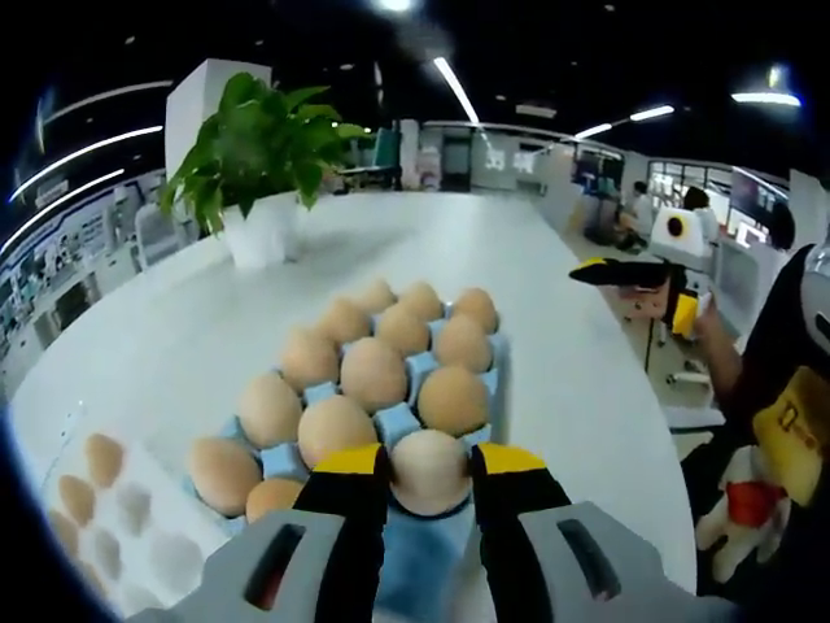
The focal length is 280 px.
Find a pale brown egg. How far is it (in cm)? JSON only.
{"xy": [372, 370], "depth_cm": 14.8}
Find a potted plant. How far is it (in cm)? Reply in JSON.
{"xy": [261, 156], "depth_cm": 29.6}
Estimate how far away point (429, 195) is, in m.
1.30
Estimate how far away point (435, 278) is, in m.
0.39
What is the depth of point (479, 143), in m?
4.80
